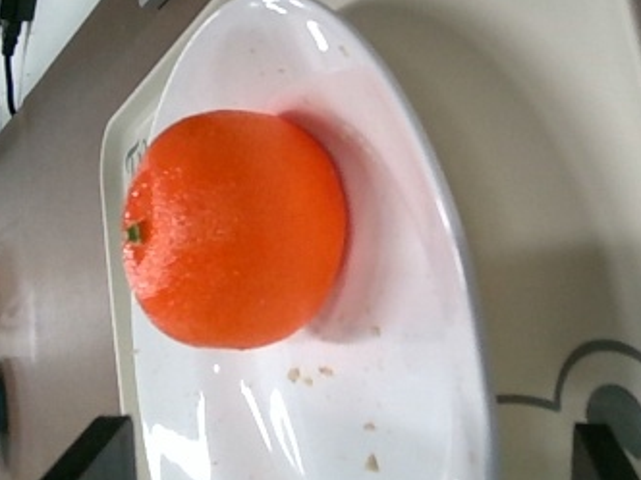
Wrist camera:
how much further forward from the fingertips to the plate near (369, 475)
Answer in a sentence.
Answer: For the fingertips to be even with the plate near (369, 475), the arm must advance 6.1 centimetres.
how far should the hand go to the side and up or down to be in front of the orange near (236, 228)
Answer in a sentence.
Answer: Aiming the tool tip at the orange near (236, 228) without moving forward requires 3.7 centimetres to the left and 3.7 centimetres up.
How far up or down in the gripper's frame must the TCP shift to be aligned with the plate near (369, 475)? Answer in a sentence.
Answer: The TCP, moving up or down in the gripper's frame to center on the plate near (369, 475), needs to go 4.2 centimetres down.
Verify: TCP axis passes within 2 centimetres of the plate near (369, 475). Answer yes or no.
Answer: No
